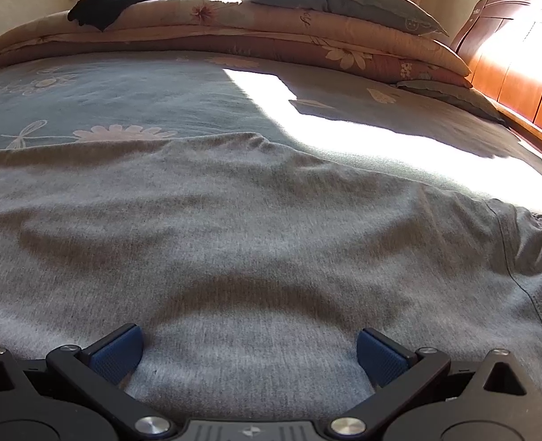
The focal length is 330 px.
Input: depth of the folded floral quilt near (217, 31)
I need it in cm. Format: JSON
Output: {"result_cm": 93.8}
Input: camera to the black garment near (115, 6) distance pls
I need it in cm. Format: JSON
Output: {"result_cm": 86.7}
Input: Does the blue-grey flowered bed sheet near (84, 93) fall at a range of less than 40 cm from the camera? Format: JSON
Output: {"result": false}
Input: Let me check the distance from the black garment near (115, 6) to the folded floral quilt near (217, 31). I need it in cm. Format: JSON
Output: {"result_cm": 37.6}
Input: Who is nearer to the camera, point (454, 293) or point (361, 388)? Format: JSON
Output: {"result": "point (361, 388)"}
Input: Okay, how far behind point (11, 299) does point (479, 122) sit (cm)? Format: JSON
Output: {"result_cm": 64.5}
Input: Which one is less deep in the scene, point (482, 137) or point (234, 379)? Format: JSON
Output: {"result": "point (234, 379)"}
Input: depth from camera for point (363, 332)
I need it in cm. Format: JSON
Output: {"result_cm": 13.4}
